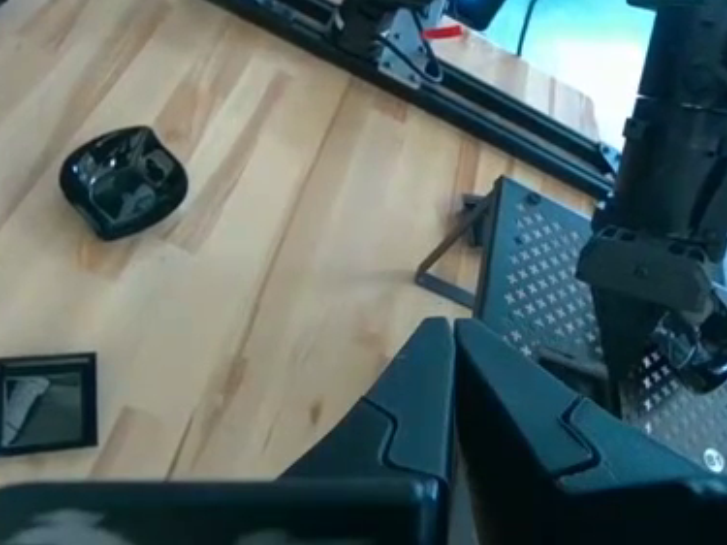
closest to lens, point column 328, row 293 or point column 561, row 51: point column 328, row 293
depth to point column 698, row 447: 40.5 cm
viewer distance to point column 330, row 160: 60.9 cm
point column 123, row 142 depth estimate: 50.4 cm
point column 454, row 55 z-depth: 76.0 cm
viewer distance to point column 510, row 528: 7.4 cm
point column 510, row 528 ↔ point column 330, row 160 distance: 55.5 cm
